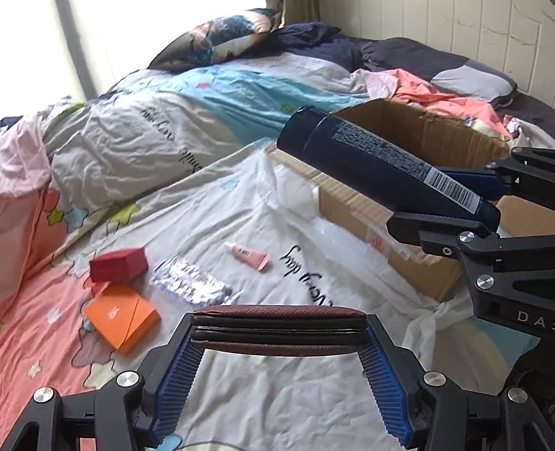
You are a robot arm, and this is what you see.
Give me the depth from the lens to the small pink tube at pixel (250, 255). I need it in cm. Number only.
42.6
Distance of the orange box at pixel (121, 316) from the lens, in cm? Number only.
35.3
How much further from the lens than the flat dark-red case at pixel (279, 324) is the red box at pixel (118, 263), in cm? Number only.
27.6
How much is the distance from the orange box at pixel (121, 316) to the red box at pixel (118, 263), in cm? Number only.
7.2
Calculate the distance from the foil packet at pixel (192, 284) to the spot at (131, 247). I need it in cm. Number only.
15.6
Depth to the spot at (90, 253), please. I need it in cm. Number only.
47.5
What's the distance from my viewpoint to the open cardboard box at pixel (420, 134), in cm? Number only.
42.6
